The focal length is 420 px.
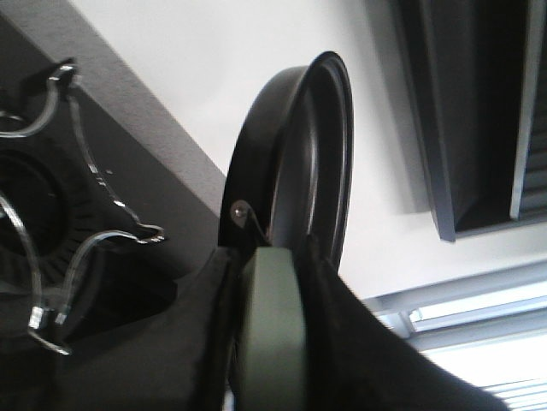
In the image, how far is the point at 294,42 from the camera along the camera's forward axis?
0.497 metres

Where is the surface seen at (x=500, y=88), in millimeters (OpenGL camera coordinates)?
(295, 128, -552)

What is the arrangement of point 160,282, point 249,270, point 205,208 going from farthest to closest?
1. point 205,208
2. point 160,282
3. point 249,270

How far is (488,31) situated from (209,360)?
1.710ft

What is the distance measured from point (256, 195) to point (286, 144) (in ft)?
0.081

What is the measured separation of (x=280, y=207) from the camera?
9.87 inches

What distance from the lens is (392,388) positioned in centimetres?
6.1

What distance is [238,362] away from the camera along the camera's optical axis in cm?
8.0

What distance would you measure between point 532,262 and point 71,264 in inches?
48.92

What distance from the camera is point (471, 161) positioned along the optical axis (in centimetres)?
66.9

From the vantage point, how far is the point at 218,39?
0.484 m

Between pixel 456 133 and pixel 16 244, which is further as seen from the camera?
pixel 456 133

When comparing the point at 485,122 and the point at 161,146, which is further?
the point at 485,122

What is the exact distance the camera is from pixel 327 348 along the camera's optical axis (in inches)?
2.98

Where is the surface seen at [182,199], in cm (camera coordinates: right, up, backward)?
(-11.6, -1.7, -53.0)

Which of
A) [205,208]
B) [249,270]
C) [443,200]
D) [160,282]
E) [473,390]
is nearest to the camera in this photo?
[473,390]

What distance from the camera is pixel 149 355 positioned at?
66mm

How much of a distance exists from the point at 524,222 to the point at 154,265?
2.225 feet

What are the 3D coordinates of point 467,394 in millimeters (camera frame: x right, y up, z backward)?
(28, -30, -61)

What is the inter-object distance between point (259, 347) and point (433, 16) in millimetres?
435

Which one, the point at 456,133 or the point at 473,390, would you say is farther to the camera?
the point at 456,133

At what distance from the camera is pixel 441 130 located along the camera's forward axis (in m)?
0.567

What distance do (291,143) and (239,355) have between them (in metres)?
0.187
